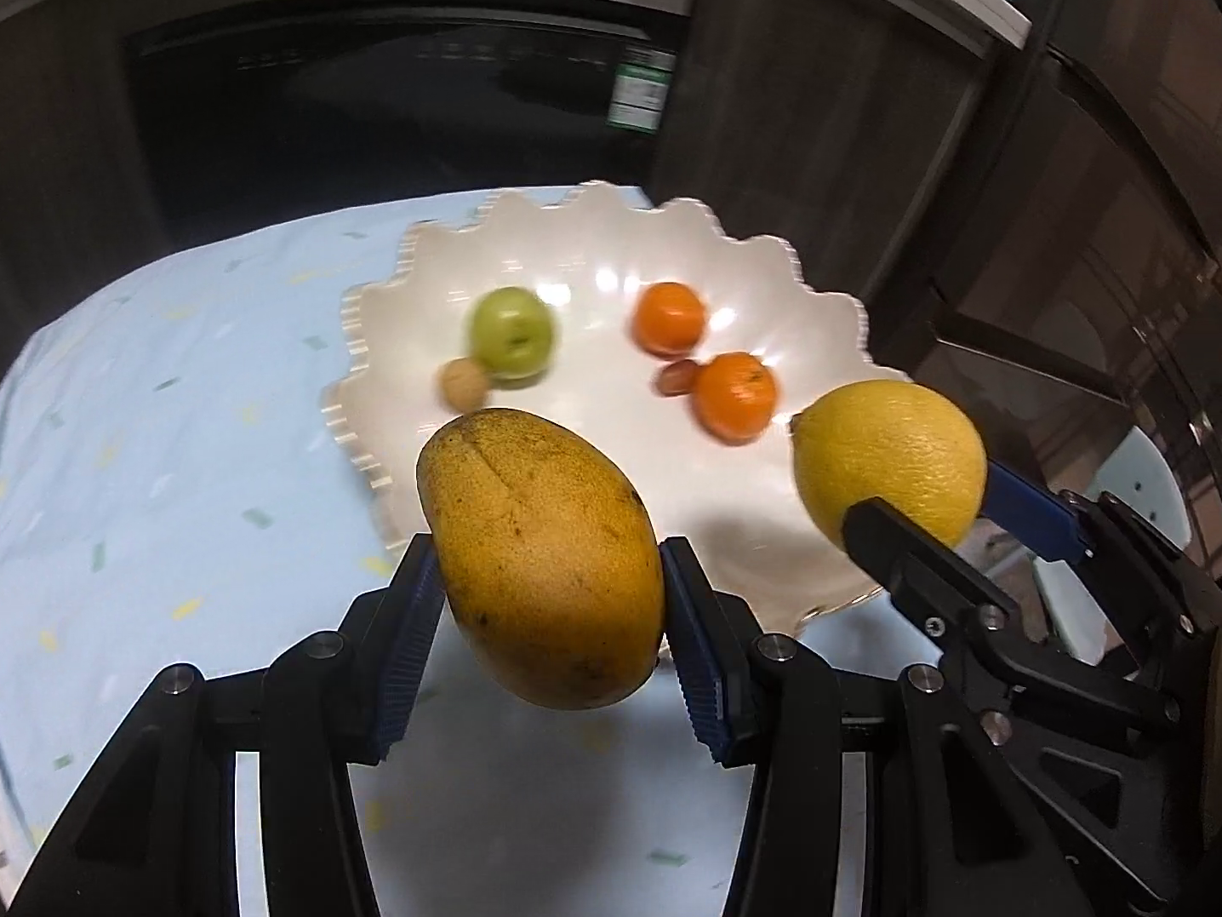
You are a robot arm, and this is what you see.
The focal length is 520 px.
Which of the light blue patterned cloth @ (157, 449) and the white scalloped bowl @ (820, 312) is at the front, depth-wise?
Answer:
The nearer to the camera, of the light blue patterned cloth @ (157, 449) and the white scalloped bowl @ (820, 312), is the light blue patterned cloth.
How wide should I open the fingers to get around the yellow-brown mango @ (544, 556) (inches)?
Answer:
The span of the yellow-brown mango @ (544, 556) from edge to edge is 1.8 in.
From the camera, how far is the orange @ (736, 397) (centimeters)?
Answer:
From the viewpoint of this photo, the orange @ (736, 397) is 25.4 cm away.
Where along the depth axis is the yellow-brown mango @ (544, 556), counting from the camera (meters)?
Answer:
The camera sees the yellow-brown mango @ (544, 556) at a depth of 0.096 m.
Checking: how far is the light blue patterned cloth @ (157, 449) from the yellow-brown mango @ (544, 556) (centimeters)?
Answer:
The distance from the light blue patterned cloth @ (157, 449) to the yellow-brown mango @ (544, 556) is 25.4 cm.
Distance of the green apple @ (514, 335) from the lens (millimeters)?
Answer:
The distance between the lens and the green apple @ (514, 335) is 257 mm.
